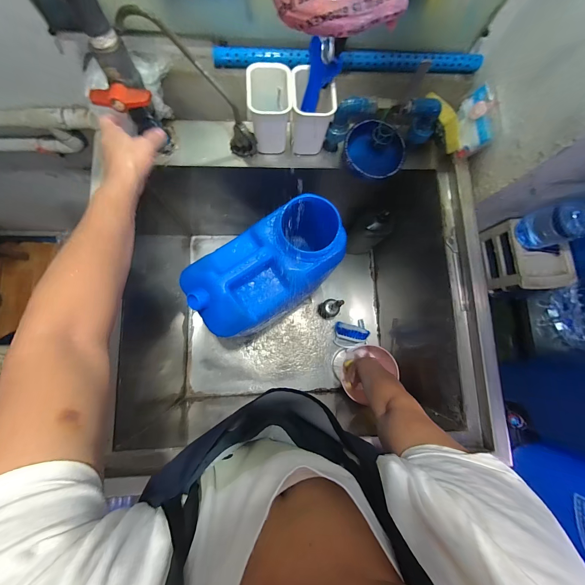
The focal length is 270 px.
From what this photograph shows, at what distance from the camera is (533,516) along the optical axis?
21.2 centimetres

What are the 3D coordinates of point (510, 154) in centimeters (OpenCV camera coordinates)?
(37.4, -23.7, 46.5)

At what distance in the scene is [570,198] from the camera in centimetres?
51.1

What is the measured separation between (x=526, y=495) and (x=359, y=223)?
68.4 centimetres

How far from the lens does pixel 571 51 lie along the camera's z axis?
36.5cm

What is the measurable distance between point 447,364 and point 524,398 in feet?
1.105

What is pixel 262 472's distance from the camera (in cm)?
24.7

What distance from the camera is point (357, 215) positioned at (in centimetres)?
79.9

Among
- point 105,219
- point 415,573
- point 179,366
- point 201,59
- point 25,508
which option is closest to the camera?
point 25,508

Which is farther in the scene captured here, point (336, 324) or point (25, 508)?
point (336, 324)

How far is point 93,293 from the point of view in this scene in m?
0.289

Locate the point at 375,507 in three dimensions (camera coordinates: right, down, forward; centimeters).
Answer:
(6.7, 17.3, 21.8)

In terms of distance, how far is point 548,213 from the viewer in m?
0.553

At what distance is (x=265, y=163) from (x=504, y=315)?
0.750m

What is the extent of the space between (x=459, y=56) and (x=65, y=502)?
2.565ft

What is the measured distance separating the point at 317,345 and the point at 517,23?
0.793 m

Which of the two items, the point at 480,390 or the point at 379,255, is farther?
the point at 379,255

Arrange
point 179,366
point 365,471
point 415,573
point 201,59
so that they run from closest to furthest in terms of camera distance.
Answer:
point 415,573
point 365,471
point 201,59
point 179,366

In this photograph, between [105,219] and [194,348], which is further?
[194,348]

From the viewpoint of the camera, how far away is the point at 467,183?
0.520 meters

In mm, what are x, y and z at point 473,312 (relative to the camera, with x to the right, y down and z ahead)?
(333, 36, 497)

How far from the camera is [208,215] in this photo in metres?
0.873

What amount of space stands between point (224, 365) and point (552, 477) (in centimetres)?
82.6
